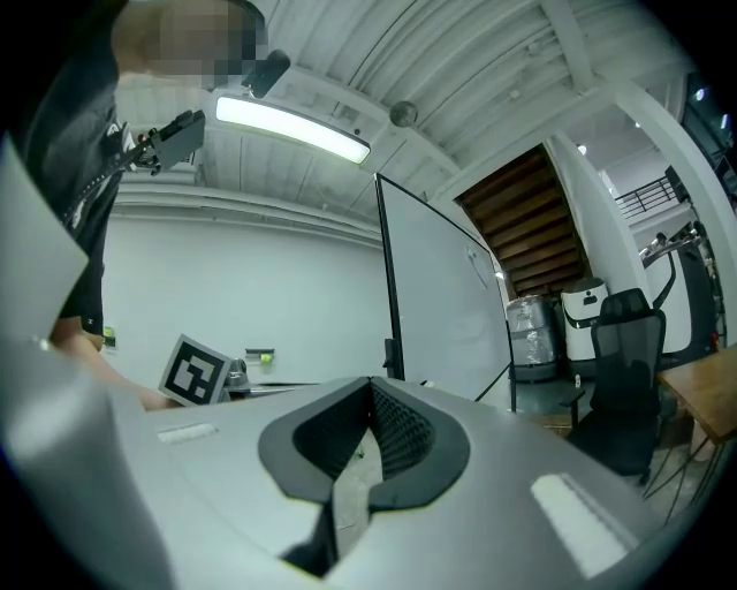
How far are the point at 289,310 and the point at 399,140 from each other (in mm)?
2132

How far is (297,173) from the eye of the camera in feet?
5.29

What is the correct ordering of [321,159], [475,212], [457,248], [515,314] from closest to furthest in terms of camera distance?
1. [457,248]
2. [321,159]
3. [515,314]
4. [475,212]

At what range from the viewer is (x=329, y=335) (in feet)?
6.71

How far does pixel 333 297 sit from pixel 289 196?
4.673 ft

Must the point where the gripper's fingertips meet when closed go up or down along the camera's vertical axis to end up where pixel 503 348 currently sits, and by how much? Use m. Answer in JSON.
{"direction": "down", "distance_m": 0.301}

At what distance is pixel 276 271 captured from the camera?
6.330 ft

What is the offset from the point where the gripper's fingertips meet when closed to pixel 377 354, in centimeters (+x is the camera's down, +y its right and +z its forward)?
(78.4, 10.4, 221.1)

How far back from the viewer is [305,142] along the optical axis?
1.01 m

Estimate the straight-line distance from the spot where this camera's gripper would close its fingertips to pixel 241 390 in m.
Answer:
0.13

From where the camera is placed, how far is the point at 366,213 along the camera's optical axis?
2370mm

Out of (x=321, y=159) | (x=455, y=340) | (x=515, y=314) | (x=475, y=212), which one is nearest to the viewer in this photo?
(x=455, y=340)

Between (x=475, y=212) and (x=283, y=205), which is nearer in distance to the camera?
(x=283, y=205)

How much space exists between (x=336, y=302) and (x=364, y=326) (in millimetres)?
502

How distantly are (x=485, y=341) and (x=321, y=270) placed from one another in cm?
199.9

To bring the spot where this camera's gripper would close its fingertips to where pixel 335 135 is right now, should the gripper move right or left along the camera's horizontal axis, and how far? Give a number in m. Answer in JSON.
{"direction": "left", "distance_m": 0.241}

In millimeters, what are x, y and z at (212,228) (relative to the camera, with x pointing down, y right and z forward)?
(-792, -1922, 1617)

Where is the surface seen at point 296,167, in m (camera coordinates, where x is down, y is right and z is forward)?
(-1.342, -0.783, 1.535)

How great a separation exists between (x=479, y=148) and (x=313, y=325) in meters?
2.66

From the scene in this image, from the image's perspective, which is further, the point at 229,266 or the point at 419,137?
the point at 229,266

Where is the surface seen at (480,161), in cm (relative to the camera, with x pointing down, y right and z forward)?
(-129.1, 108.4, 129.0)

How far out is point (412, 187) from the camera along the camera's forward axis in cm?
197.1

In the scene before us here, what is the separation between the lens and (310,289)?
2.08m

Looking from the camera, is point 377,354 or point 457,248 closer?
point 457,248

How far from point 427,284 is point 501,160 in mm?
1822

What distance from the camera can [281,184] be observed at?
1720 millimetres

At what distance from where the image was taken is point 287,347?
5.719ft
